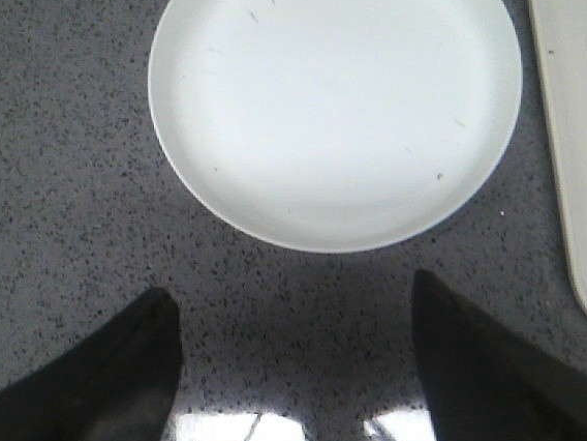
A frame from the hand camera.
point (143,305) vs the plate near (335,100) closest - Point (143,305).
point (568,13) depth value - 26.2 centimetres.
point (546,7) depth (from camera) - 26.1 centimetres.
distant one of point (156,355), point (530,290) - Point (530,290).
